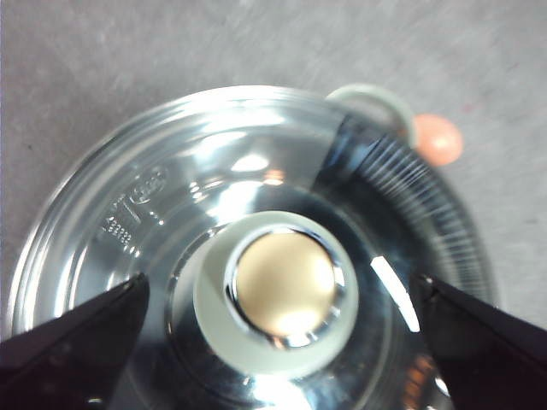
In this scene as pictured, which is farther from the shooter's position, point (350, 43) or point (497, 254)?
point (350, 43)

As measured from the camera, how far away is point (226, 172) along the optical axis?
25.4cm

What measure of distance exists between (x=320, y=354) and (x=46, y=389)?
4.14 inches

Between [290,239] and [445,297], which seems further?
[290,239]

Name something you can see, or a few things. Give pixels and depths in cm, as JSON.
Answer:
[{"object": "lid knob", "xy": [278, 291], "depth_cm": 14.5}]

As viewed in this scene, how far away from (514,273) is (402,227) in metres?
0.19

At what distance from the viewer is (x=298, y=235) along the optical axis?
0.15 m

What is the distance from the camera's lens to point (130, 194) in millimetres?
221

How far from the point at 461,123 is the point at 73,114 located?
15.23 inches

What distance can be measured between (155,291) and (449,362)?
0.22m

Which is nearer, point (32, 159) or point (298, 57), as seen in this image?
point (32, 159)

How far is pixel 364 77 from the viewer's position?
0.41 metres

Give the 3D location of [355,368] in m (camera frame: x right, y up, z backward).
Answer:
(0.055, -0.117, -0.280)

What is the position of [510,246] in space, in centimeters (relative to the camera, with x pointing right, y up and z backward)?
(22.1, -3.9, -37.5)

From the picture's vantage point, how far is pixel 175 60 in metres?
0.39

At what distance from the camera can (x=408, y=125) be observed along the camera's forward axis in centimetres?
25.7

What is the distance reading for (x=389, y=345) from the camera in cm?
26.7

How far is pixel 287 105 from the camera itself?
235 mm
